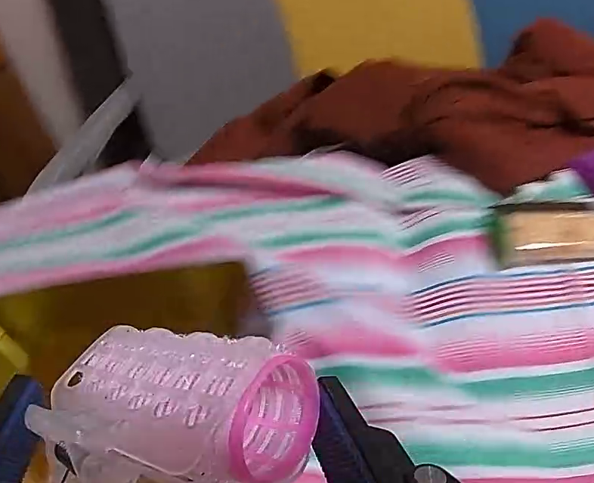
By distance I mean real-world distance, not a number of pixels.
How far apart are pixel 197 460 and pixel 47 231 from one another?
490mm

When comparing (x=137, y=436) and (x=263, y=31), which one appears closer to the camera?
(x=137, y=436)

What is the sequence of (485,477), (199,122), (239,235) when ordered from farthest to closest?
(199,122) → (239,235) → (485,477)

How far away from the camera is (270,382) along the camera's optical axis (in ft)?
0.329

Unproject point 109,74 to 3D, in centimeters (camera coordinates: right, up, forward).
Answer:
(-44.9, 42.6, 104.4)

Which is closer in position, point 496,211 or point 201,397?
point 201,397

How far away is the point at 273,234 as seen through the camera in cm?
37.7

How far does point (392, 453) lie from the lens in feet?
0.284

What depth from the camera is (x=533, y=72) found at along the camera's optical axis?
582 mm

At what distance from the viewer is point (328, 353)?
0.267m

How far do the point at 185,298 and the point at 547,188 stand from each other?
0.929ft

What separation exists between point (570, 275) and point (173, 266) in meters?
0.267

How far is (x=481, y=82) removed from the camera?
1.233 feet

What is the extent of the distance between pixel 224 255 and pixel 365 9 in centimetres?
69.1

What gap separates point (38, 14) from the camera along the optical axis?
1.115m

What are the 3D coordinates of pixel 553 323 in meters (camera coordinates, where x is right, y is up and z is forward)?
(0.160, -0.046, 0.250)

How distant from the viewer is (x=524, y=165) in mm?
335

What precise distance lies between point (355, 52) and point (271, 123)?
1.062ft

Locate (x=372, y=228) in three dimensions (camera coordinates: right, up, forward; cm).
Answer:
(5.9, 1.0, 35.8)

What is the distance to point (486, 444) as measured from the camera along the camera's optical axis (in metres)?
0.198

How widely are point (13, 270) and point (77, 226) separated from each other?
0.300 feet

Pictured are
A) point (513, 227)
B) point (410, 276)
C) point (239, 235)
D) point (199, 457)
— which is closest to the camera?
point (199, 457)

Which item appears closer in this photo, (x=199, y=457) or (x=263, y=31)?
(x=199, y=457)
